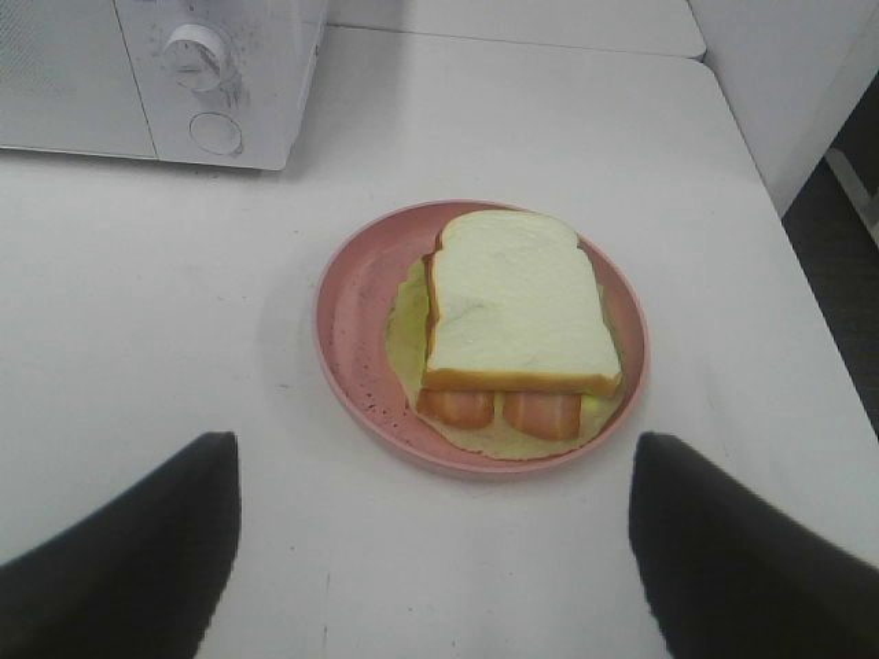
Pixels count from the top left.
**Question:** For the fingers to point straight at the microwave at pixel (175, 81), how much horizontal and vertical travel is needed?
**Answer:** left 6.6 inches, up 1.8 inches

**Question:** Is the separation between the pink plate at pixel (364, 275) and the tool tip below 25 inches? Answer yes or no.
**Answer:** yes

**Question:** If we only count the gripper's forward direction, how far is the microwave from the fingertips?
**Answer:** 15.0 inches

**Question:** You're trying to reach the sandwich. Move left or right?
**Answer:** right

